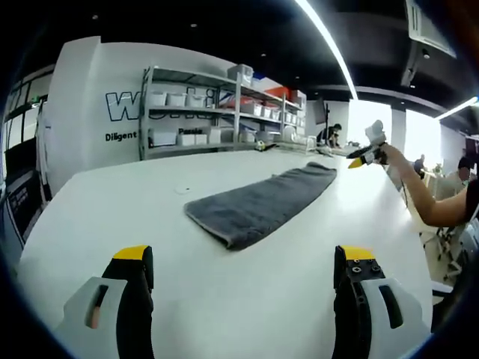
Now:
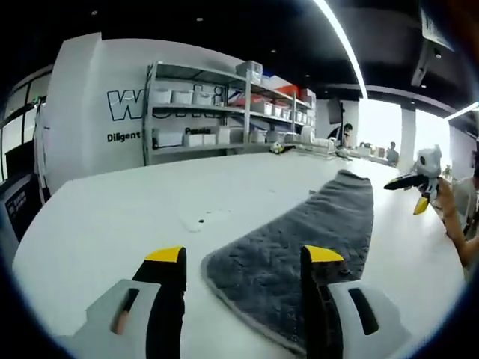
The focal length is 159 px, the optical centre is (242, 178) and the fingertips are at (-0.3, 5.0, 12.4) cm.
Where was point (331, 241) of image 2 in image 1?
[270, 203]
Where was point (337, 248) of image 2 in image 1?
[274, 205]
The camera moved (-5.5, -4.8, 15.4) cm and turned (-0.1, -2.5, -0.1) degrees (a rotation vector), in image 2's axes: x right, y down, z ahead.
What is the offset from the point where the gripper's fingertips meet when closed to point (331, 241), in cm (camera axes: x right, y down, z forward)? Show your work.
Match in image 1: (270, 203)
Lens distortion: too large to triangulate
Depth ≈ 20.7 cm
Right of the camera ≈ 14.0 cm
Down from the camera ≈ 9.9 cm
Offset = (right, down, depth) − fingertips = (14.0, 9.9, 20.7) − (-0.3, 5.0, 12.4) = (14.3, 4.9, 8.3) cm
Between the fingers? no
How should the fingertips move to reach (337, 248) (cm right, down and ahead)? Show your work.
Match in image 1: (274, 205)
Lens distortion: too large to triangulate
Depth ≈ 19.0 cm
Right of the camera ≈ 14.2 cm
Down from the camera ≈ 10.5 cm
Offset = (right, down, depth) − fingertips = (14.2, 10.5, 19.0) − (-0.3, 5.0, 12.4) = (14.5, 5.5, 6.6) cm
Between the fingers? no
